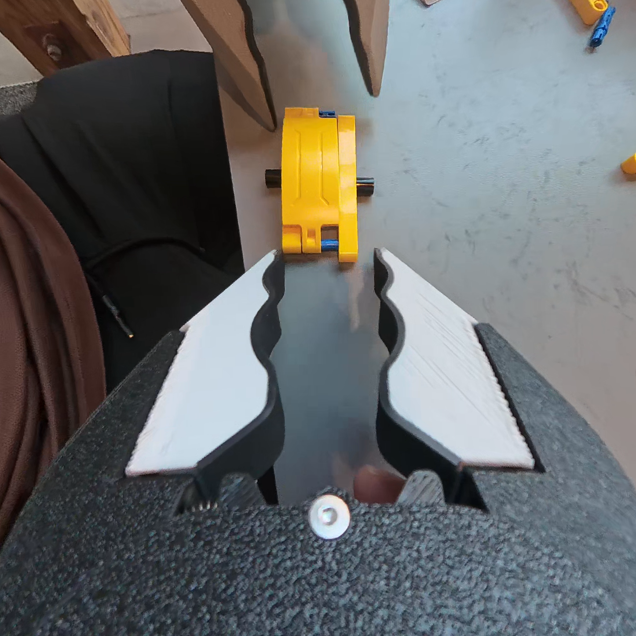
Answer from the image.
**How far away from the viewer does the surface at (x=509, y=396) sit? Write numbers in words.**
Eight centimetres

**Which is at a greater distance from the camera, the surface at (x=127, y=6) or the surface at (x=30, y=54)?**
The surface at (x=127, y=6)

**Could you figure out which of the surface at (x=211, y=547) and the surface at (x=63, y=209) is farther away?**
The surface at (x=63, y=209)

